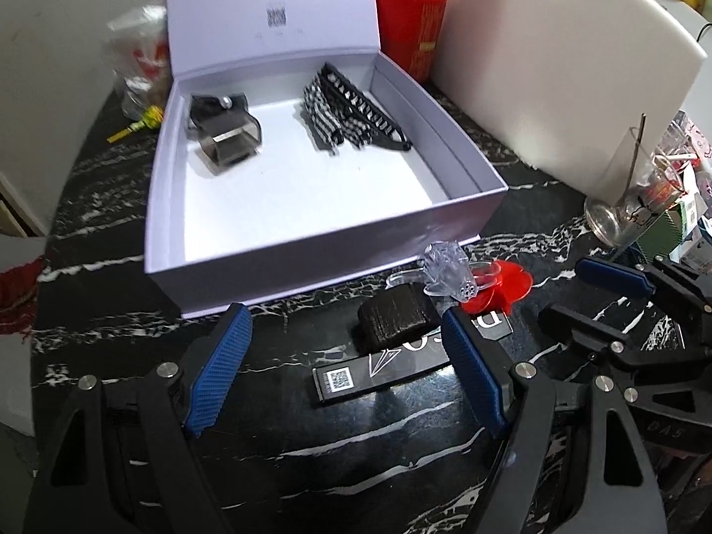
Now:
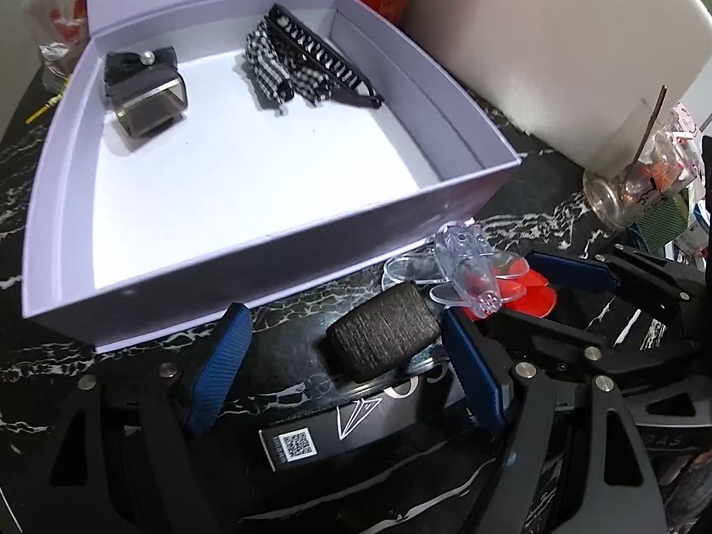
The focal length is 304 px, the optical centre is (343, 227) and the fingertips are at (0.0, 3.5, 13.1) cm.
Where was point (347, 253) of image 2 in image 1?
[381, 254]
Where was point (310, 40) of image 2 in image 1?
[354, 95]
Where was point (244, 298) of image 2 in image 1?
[307, 282]
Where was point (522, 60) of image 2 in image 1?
[528, 105]
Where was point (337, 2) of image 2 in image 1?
[375, 61]
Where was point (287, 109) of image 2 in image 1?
[338, 151]
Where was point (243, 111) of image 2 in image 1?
[303, 151]
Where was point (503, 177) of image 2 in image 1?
[496, 200]
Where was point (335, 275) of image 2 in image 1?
[372, 270]
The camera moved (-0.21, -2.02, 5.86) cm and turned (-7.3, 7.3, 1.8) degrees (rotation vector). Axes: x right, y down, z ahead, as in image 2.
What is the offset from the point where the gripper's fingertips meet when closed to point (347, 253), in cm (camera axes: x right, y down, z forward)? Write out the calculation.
Same point in image 1: (381, 254)
Lens distortion: small
With the camera's turn undone = (381, 254) rotated by (7.3, -7.3, -1.8) degrees = (342, 214)
Disparity in y = 214 - 253 = -39 px
Pixels from centre = 214 - 227 = -13 px
Depth = (focal length * move down - pixels from centre * move ahead) / disparity = (304 * (-2.02) - (-13) * 5.86) / (-39) = (-614.08 - (-76.18)) / (-39) = -537.9 / (-39) = 13.8 cm
Right of the camera = (x - centre x) * depth / focal length = (347 - 343) * 13.8 / 304 = 0.2 cm
Down from the camera = (y - centre y) * depth / focal length = (253 - 227) * 13.8 / 304 = 1.2 cm
From the fingertips = (right, down, depth) - fingertips = (0.2, 1.2, 13.8) - (0.0, 3.5, 13.1) = (0.2, -2.3, 0.7) cm
Between the fingers? no
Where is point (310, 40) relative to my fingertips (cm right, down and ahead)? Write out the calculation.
Same point in image 1: (354, 95)
Lens distortion: too large to triangulate
Depth by eye: about 19.2 cm
Right of the camera: about -2.4 cm
Down from the camera: about -13.8 cm
From the fingertips = (right, down, depth) - fingertips = (-2.4, -13.8, 19.2) - (0.0, 3.5, 13.1) = (-2.4, -17.3, 6.1) cm
Between the fingers? no
